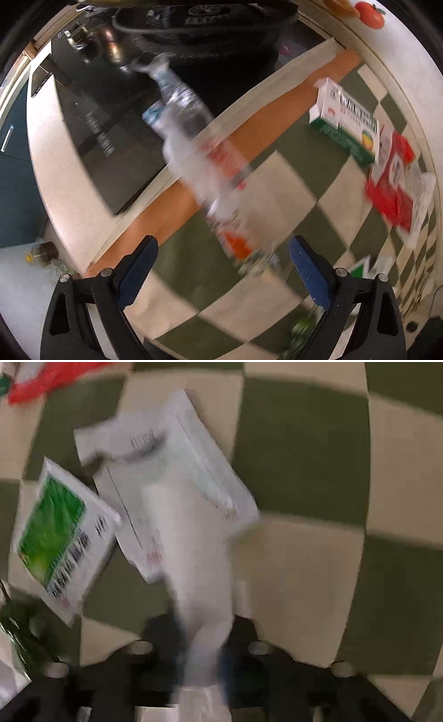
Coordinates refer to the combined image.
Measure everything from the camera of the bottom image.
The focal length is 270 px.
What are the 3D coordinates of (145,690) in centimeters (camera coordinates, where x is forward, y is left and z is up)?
(6.7, 2.1, -4.3)

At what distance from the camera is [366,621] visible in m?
0.124

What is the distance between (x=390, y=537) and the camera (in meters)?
0.122

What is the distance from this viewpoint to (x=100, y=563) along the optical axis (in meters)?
0.147

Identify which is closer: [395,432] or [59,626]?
[395,432]

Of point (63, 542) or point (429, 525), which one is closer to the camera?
point (429, 525)

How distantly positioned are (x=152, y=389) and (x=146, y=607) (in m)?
0.129

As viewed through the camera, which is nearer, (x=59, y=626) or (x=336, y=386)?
(x=336, y=386)

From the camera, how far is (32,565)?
6.19 inches

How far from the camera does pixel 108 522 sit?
0.143 m

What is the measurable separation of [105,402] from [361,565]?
7.14 inches

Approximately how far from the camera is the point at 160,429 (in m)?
0.139

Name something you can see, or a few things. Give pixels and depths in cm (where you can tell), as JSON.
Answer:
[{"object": "white tissue", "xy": [197, 579]}, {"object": "green-and-white packet", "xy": [65, 535], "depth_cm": 15.0}, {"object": "checkered tablecloth", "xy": [400, 446], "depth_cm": 11.9}]

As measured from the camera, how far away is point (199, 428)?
0.136 m

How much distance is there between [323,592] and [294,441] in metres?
0.079

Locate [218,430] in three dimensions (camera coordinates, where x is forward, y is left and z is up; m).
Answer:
(0.136, 0.001, 0.059)

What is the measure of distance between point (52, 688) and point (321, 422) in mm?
161

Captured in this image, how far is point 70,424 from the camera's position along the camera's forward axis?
0.152 metres
